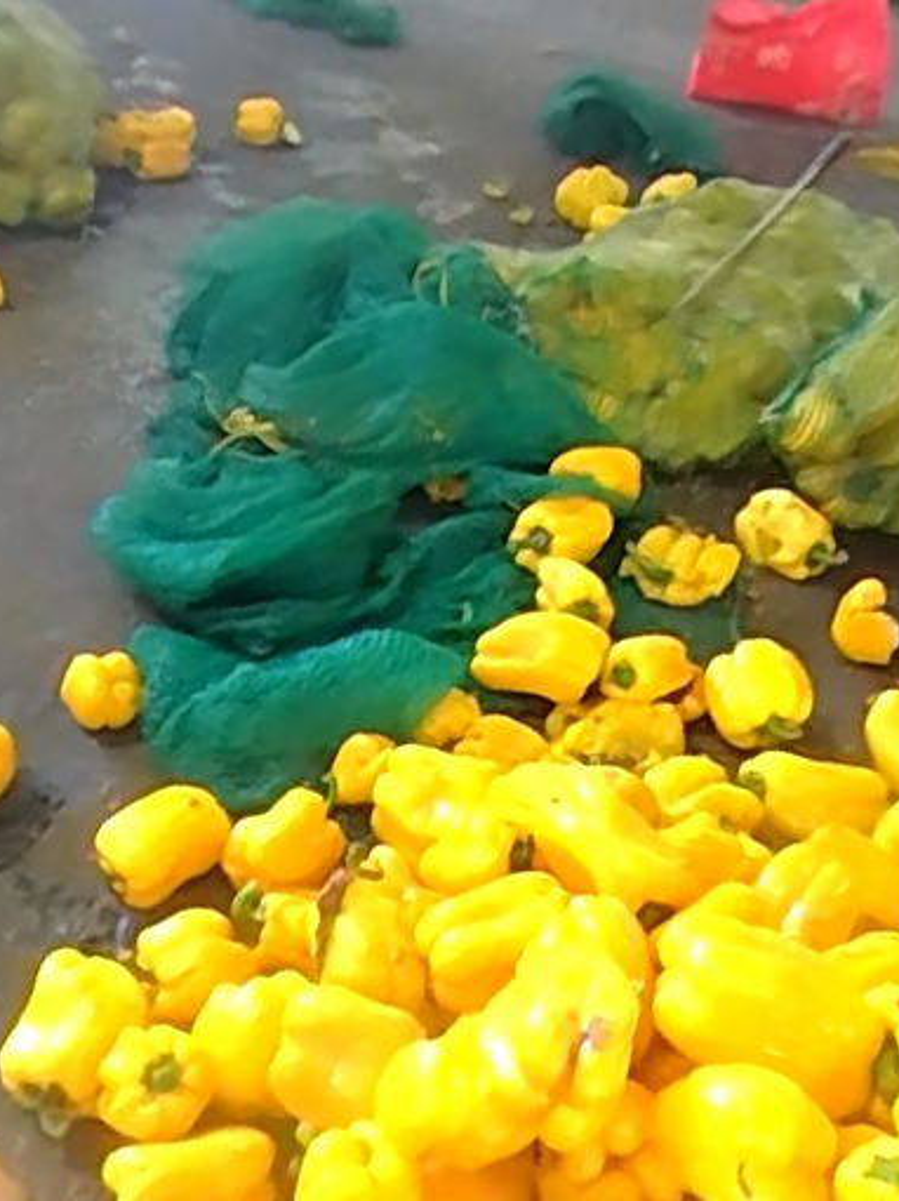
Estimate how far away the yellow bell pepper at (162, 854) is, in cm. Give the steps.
Endpoints: (109, 884), (223, 807)
True span ≈ 10.0 cm
Apparent span = √((223 − 109)² + (884 − 807)²) = 138 px
Focal length ≈ 1330 px
Distance from the camera = focal length × true span ÷ apparent span = 1330 × 10.0 ÷ 138 = 96.4 cm
